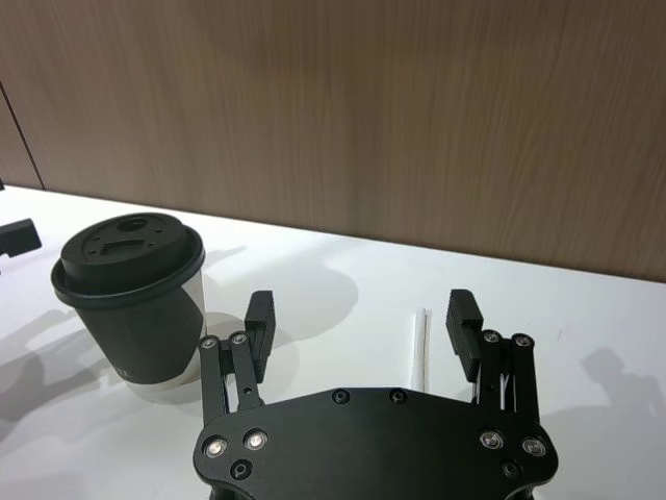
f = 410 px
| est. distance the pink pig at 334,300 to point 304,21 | Not in view |
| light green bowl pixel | Not in view |
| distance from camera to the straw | 32.1 centimeters |
